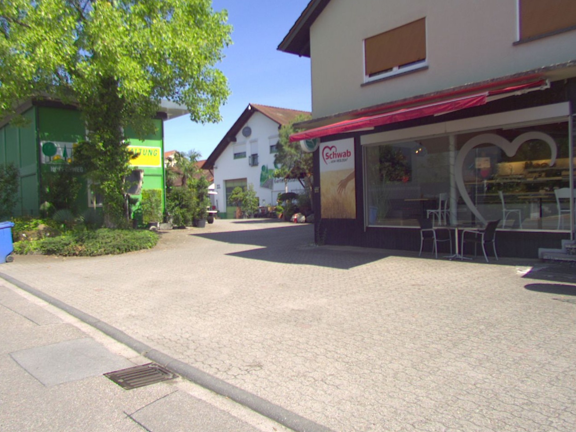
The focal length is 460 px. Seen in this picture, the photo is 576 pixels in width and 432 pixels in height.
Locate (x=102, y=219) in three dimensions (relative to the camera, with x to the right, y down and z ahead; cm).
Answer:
(-603, 11, 1448)

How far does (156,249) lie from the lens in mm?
13333

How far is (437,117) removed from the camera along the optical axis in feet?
36.7

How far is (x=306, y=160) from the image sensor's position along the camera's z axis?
84.1 ft

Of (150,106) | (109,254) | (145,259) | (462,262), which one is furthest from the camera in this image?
(150,106)

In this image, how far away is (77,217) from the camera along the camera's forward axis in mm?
15563

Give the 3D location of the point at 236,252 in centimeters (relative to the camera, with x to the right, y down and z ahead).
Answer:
(-138, 93, 1215)

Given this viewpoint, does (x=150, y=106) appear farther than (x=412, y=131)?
Yes

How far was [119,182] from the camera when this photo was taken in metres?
14.5

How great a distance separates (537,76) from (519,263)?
3545mm

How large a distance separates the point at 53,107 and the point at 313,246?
1371 cm

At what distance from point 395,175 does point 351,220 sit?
1998 mm

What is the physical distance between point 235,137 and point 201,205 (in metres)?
21.5

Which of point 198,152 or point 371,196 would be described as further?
point 198,152

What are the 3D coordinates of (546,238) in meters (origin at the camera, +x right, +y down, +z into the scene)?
(5.21, 0.43, 9.76)

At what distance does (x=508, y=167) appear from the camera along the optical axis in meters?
15.1

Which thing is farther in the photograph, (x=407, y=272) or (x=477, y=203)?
(x=477, y=203)

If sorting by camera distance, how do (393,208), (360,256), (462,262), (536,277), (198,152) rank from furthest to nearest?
1. (198,152)
2. (393,208)
3. (360,256)
4. (462,262)
5. (536,277)

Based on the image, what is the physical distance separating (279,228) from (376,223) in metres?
8.18

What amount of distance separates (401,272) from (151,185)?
16683 millimetres

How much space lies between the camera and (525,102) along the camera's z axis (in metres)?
9.75

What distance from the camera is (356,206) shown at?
1323cm

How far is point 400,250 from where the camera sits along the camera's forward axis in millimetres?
10986
